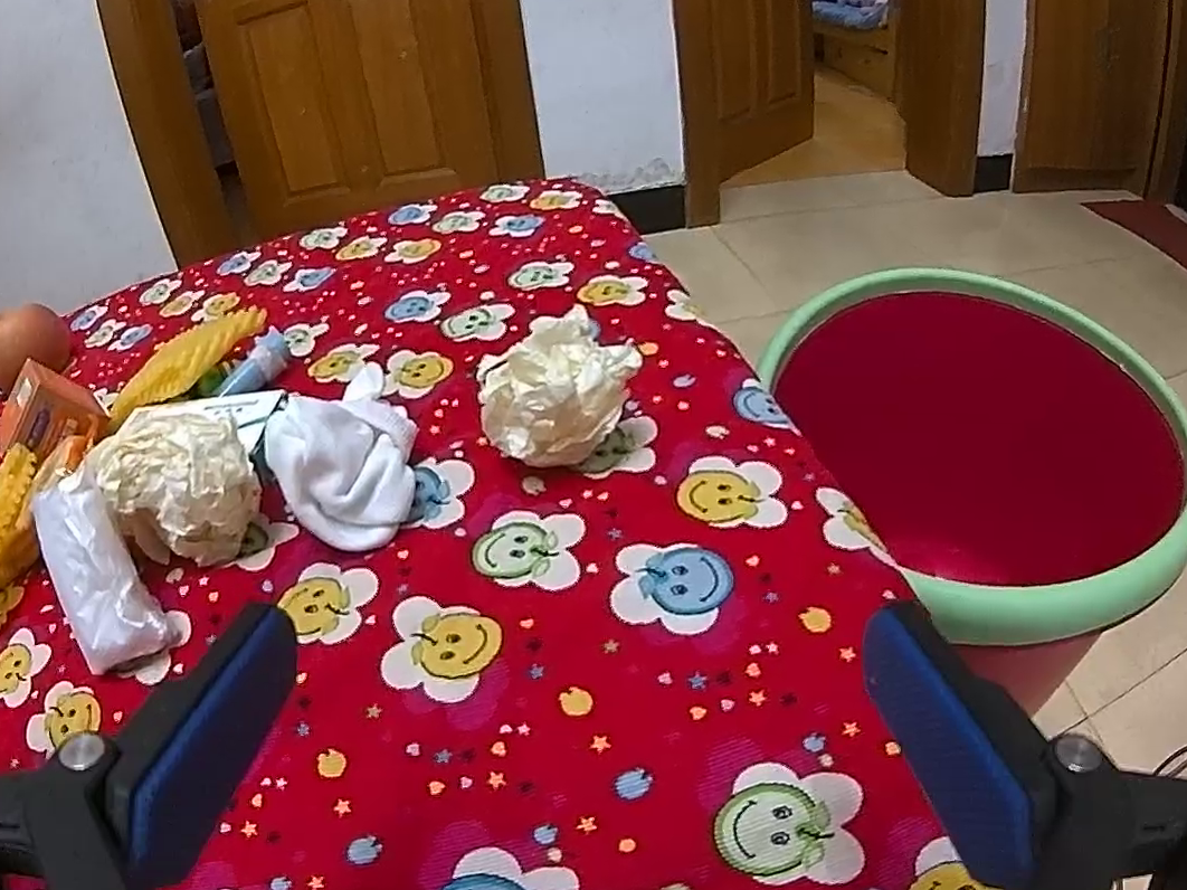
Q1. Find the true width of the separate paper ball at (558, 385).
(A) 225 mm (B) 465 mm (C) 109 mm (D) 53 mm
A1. (D)

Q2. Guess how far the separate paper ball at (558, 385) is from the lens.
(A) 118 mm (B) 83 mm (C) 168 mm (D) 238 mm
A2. (D)

